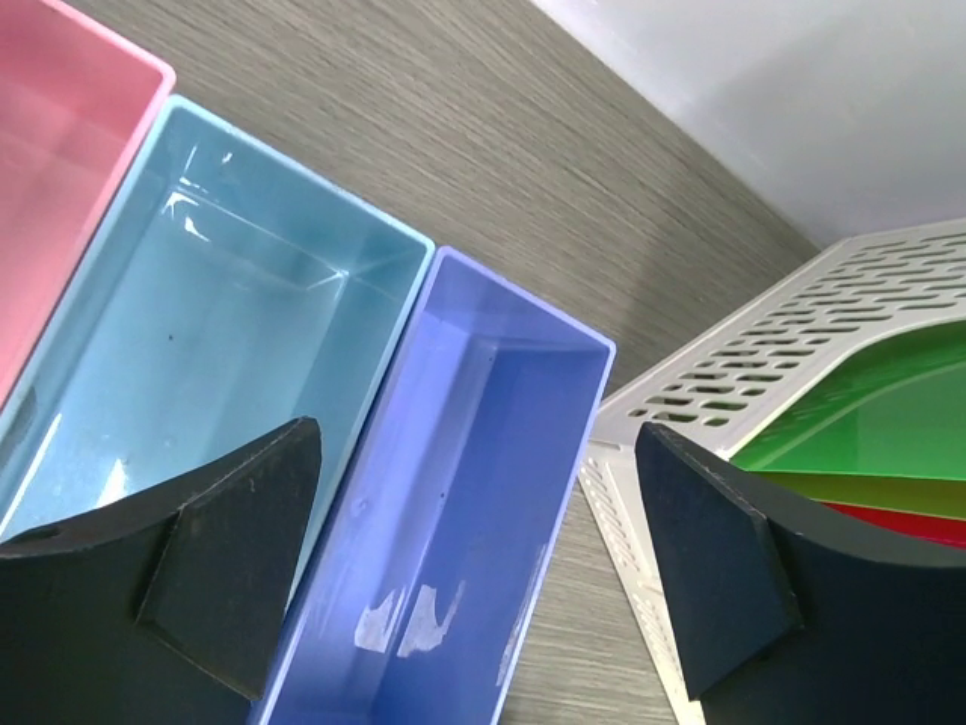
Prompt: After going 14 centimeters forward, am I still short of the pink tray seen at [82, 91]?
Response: No

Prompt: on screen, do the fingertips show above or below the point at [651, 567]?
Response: Above

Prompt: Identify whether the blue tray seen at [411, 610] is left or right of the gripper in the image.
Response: Left

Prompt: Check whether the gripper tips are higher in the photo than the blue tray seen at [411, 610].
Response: Yes

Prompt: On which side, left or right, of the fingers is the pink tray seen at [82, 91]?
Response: Left

